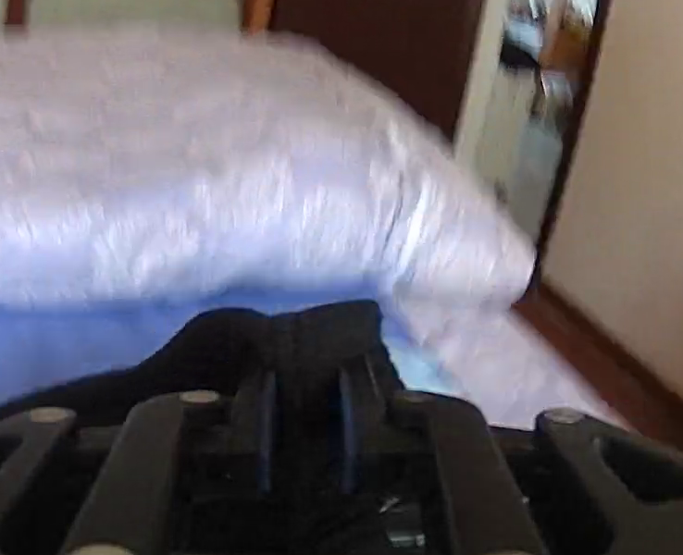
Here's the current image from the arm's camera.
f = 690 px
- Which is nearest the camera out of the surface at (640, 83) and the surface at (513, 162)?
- The surface at (640, 83)
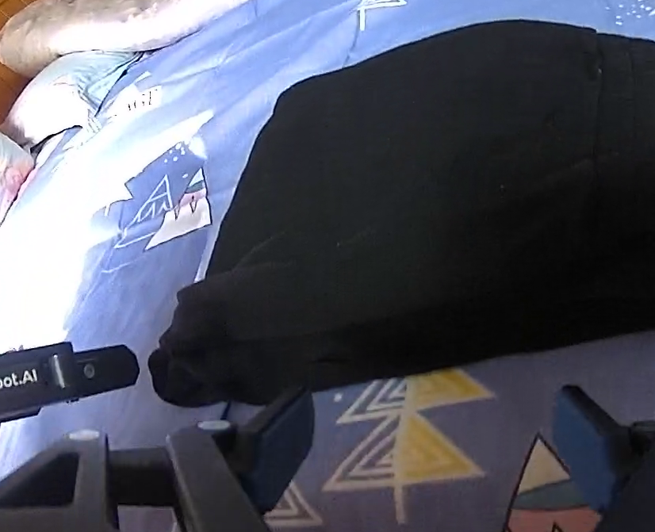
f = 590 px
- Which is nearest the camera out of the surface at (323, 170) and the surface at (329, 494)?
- The surface at (329, 494)
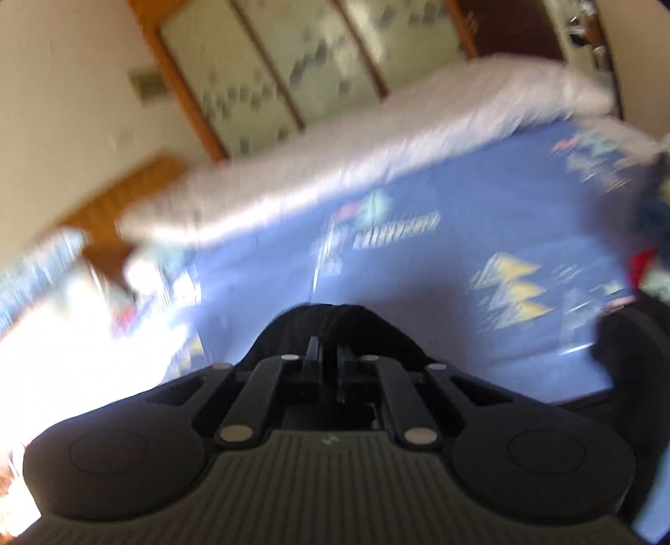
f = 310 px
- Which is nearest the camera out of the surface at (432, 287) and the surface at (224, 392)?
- The surface at (224, 392)
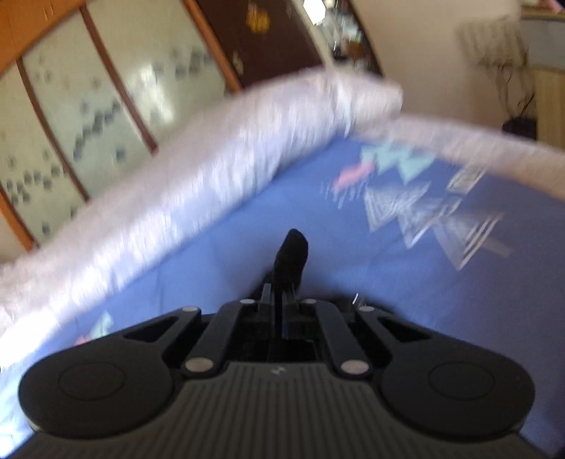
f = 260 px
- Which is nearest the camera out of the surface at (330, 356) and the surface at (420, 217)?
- The surface at (330, 356)
